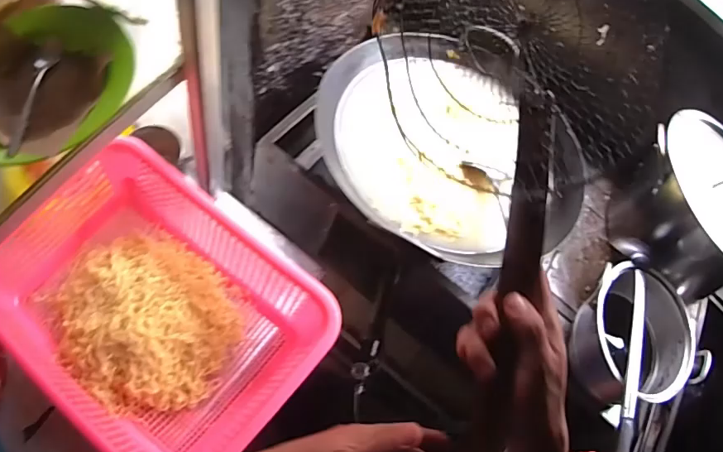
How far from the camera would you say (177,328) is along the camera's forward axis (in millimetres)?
574

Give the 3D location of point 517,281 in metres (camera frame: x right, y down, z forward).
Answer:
(0.124, 0.044, 0.386)

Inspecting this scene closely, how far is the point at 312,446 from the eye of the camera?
0.358 meters

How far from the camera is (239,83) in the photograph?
802mm

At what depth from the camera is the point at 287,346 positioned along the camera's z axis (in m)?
0.622

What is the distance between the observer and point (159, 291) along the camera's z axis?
580 millimetres

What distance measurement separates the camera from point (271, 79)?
31.40 inches

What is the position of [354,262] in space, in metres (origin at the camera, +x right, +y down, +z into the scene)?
(-0.011, 0.065, 0.920)

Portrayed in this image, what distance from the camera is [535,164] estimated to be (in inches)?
15.64

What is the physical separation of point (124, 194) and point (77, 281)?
144 mm

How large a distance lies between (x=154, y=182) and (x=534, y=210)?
1.536ft

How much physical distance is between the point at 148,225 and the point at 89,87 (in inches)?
10.13

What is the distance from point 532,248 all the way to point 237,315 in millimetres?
393

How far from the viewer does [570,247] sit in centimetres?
87.4

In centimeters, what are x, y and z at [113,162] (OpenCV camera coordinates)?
(-33.8, -8.6, 63.6)

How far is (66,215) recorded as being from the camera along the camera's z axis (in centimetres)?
58.3
